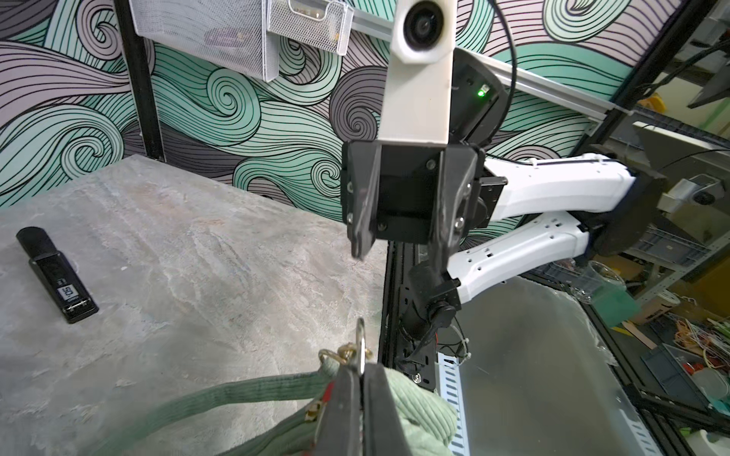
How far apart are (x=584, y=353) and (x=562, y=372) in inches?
4.45

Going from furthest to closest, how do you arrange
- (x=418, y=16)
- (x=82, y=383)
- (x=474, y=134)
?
(x=82, y=383) → (x=474, y=134) → (x=418, y=16)

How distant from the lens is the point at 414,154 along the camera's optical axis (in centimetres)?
17.2

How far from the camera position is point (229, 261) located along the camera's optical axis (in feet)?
1.651

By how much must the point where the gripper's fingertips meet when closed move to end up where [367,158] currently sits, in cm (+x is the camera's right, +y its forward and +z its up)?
(0.5, 6.9, 9.5)

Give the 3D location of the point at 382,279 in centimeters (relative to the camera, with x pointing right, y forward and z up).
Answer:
(5.0, 58.0, -10.1)

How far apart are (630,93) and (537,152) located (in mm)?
164

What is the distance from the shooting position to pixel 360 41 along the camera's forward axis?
53.0 cm

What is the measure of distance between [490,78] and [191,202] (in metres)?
0.638

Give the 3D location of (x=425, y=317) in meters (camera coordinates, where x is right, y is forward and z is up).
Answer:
(0.109, 0.429, -0.134)

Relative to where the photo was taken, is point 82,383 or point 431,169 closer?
point 431,169

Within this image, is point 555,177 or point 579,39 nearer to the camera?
point 555,177

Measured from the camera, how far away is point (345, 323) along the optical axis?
469mm

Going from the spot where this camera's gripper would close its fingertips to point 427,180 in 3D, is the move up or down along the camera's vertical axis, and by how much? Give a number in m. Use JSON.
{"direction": "up", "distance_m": 0.084}

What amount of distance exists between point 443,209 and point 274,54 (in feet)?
1.814

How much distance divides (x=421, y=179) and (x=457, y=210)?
0.158 ft

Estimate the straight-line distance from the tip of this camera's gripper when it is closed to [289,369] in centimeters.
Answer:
34.1

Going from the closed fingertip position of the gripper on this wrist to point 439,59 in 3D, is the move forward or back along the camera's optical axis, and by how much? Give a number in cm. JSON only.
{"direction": "forward", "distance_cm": 5.6}

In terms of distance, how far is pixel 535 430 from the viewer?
41.6 cm

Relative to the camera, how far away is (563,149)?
57.0 cm

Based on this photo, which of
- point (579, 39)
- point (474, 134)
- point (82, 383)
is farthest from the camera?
point (579, 39)

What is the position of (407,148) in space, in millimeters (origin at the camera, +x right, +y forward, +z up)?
(32, 171, 53)

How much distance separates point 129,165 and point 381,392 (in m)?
0.841

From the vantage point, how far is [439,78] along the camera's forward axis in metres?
0.162

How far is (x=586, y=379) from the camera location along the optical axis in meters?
0.521

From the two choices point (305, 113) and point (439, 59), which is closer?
point (439, 59)

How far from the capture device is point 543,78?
1.600 ft
